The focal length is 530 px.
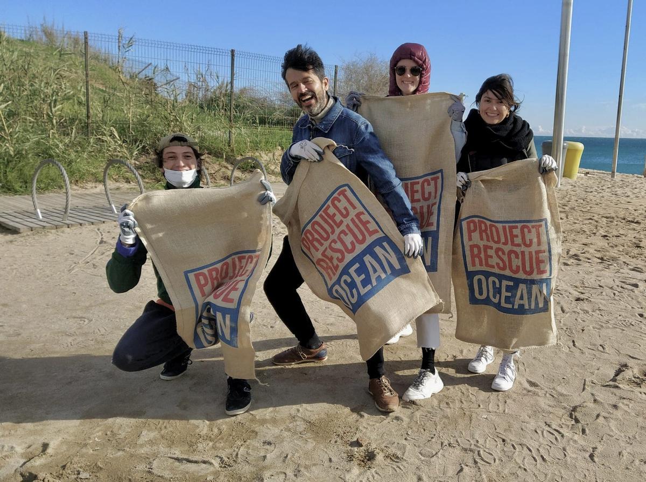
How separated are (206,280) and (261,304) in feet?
6.02

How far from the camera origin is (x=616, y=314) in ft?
14.0

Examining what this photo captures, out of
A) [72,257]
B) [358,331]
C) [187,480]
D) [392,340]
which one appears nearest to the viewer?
[187,480]

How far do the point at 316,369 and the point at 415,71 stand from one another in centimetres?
191

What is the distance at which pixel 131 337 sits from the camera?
115 inches

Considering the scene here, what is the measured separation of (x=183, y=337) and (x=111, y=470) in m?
0.72

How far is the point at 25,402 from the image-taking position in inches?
115

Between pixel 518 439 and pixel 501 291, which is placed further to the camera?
pixel 501 291

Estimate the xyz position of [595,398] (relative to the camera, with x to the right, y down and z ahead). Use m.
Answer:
(1.54, 0.89, 2.99)

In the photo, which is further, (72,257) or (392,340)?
(72,257)

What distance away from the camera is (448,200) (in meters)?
2.95

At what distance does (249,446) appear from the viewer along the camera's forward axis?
2551 mm

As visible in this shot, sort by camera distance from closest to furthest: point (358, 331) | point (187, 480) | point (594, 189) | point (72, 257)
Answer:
point (187, 480), point (358, 331), point (72, 257), point (594, 189)

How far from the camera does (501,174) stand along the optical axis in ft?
9.80

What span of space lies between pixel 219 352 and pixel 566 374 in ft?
7.40

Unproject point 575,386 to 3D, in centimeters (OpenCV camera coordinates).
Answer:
(149, 86, 314)

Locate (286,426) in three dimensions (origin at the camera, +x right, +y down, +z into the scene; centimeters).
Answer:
(-19, 96, 273)

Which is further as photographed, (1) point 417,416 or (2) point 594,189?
(2) point 594,189

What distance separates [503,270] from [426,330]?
0.57 meters

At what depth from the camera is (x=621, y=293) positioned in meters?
4.82

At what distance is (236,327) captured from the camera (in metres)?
2.73

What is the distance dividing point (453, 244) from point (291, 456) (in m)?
1.50

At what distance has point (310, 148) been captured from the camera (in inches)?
109
